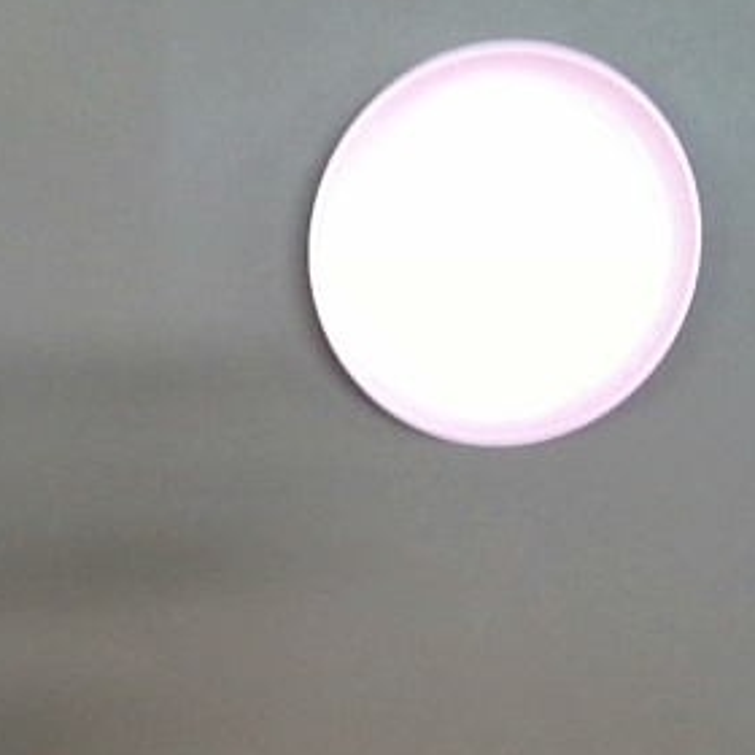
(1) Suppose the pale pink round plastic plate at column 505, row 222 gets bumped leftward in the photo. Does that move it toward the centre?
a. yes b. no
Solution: a. yes
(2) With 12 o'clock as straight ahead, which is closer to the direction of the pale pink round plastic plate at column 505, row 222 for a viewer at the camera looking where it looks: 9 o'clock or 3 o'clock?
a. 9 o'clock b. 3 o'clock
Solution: b. 3 o'clock
